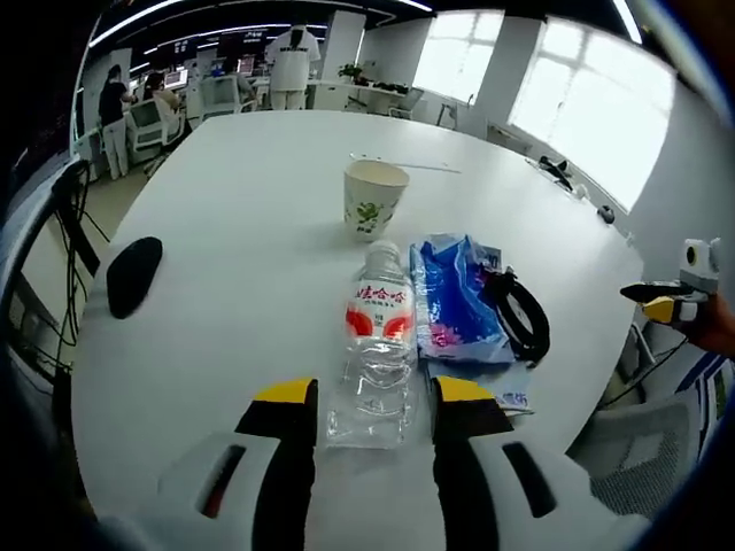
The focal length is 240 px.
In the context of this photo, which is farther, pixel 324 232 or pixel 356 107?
pixel 356 107

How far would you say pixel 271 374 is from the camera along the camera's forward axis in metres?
0.161

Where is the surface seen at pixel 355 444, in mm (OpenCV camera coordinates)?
(-14, 119, 138)

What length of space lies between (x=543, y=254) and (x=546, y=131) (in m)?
2.620

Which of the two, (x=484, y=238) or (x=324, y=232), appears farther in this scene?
(x=484, y=238)

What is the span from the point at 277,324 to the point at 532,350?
9.92 inches

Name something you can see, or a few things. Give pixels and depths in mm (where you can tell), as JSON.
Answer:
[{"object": "coiled black cable", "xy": [519, 316]}, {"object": "clear plastic bottle", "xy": [376, 344]}, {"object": "blue packet", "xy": [454, 301], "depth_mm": 210}, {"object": "white table", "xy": [253, 218], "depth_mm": 276}, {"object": "paper cup", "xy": [374, 199], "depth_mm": 241}]

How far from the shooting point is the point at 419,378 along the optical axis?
0.185 meters

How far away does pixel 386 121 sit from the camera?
0.850m

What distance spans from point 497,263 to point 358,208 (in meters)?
0.188

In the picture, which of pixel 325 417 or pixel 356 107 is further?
pixel 356 107

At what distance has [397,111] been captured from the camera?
8.600 feet

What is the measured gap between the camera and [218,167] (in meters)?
0.358

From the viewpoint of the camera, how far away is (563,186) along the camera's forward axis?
1.093m

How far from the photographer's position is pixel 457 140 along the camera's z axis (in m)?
0.896

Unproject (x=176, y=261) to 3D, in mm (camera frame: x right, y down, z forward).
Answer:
(-223, -14, 204)

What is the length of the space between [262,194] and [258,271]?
155mm

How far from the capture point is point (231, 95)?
1.521 m
